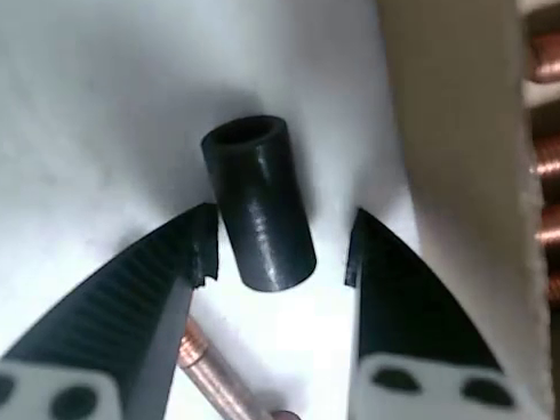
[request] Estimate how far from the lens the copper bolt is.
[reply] Around 5.5 inches.
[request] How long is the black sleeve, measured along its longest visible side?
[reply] Around 1.6 inches.
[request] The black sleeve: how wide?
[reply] Around 0.8 inches.
